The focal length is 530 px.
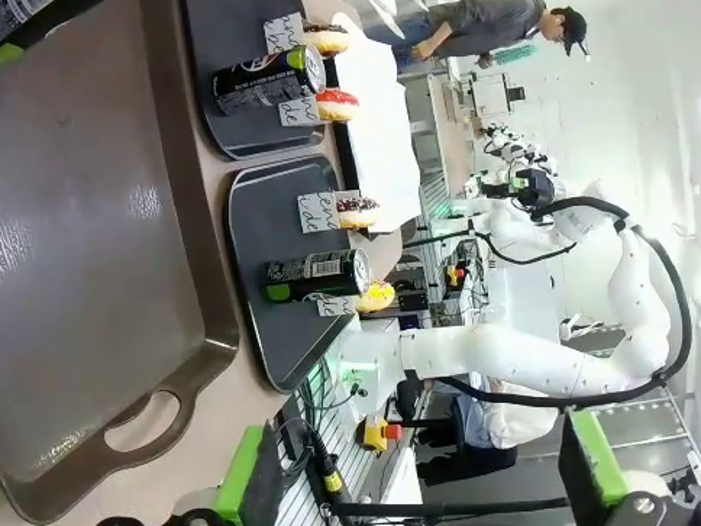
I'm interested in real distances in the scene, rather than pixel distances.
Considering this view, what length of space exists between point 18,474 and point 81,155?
0.246 metres

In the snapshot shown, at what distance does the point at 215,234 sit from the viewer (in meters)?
0.506

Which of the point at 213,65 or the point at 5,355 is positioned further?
the point at 213,65

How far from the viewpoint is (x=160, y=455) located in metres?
0.393

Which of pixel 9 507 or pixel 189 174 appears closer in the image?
pixel 9 507

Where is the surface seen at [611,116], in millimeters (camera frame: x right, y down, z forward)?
(2123, -1200, 3812)

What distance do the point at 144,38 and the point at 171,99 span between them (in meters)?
0.070

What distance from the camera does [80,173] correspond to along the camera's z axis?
378mm

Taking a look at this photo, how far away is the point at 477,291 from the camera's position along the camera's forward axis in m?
2.367

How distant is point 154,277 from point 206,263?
2.53 inches

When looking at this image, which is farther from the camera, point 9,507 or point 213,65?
point 213,65

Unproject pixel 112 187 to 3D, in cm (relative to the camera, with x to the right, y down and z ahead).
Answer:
(-20.4, -6.4, 41.6)

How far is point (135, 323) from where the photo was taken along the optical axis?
0.423 meters

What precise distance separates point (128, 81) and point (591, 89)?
4180 millimetres

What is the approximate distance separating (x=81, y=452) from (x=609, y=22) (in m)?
4.483

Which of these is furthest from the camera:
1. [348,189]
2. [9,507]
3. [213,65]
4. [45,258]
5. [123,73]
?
[348,189]

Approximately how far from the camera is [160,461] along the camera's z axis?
0.428m

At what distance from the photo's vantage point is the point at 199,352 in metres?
0.502

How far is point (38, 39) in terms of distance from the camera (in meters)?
0.267

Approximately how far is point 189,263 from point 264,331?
13.6cm

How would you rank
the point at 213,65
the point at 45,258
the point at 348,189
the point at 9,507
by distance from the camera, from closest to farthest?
1. the point at 9,507
2. the point at 45,258
3. the point at 213,65
4. the point at 348,189

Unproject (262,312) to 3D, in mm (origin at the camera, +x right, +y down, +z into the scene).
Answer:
(-102, 57, 604)

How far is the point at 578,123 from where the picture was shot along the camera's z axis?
3.893 metres
